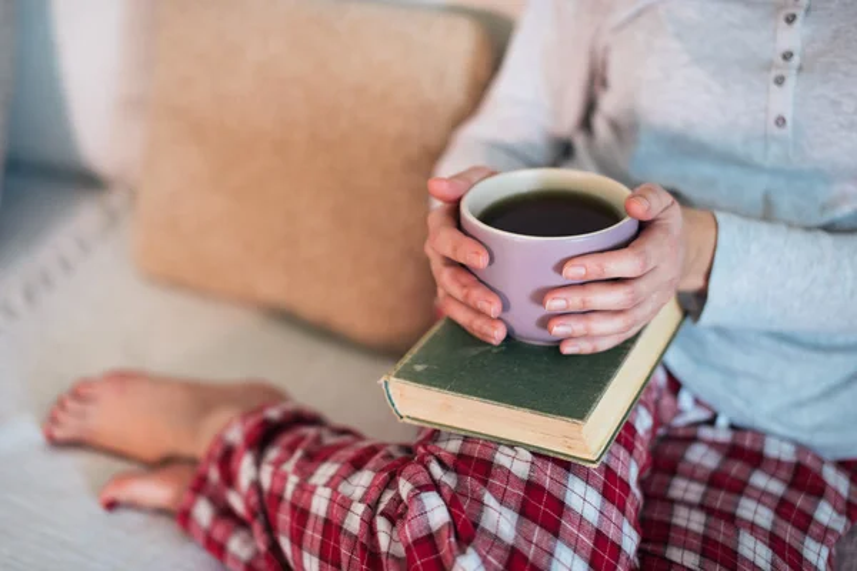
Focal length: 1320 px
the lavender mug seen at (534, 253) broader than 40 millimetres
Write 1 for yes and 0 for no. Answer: 1
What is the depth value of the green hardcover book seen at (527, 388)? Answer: 72.3 centimetres
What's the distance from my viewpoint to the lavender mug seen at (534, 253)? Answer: 69.7 centimetres
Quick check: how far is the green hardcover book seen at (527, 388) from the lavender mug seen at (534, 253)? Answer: 7.8 centimetres
